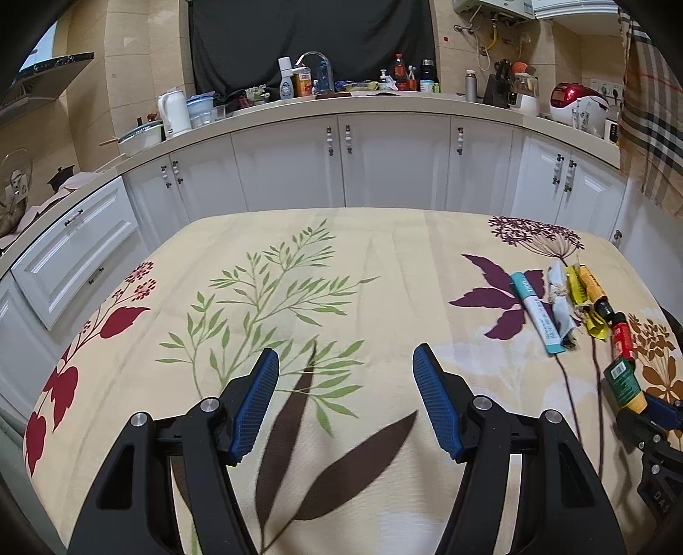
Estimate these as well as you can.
nearest to cam (the surface at (315,179)|the surface at (325,217)): the surface at (325,217)
distance from camera to the surface at (321,248): 299 millimeters
the surface at (319,240) camera depth: 315 millimeters
the surface at (388,278) depth (from camera): 248 millimeters
camera range to the surface at (312,77): 1145 millimeters
